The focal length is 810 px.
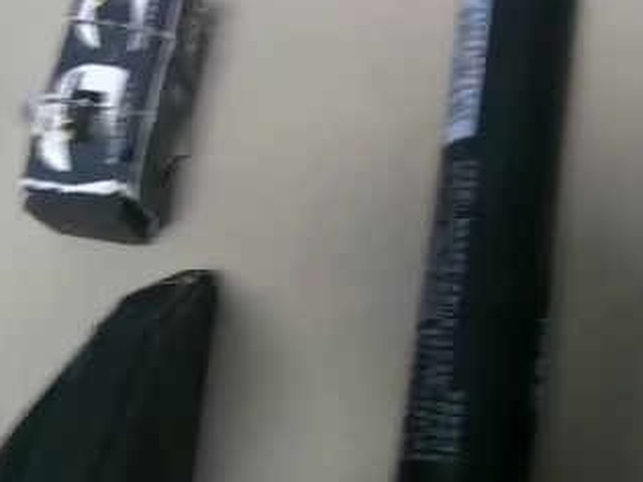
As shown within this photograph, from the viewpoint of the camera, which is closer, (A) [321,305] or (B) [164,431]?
(B) [164,431]

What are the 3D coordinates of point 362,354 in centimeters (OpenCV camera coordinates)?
(0.6, 1.7, 11.7)

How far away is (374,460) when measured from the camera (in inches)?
4.42

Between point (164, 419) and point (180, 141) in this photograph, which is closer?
point (164, 419)

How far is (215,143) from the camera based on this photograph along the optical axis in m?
0.128

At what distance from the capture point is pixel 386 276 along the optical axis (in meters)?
0.121

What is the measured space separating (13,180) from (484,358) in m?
0.077

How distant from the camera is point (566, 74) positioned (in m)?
0.121

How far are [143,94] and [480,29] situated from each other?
0.051 metres

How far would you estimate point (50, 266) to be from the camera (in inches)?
4.88

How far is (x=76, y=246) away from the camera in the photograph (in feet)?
0.411

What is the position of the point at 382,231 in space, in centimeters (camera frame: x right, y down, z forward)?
(0.9, -0.1, 12.3)

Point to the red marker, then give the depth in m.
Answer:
[482,231], 0.110 m

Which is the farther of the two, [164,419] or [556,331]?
[556,331]

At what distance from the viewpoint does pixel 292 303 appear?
120 millimetres

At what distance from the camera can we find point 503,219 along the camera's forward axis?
0.110 meters

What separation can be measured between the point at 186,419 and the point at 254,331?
0.019 metres

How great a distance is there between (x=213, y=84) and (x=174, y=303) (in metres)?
0.042
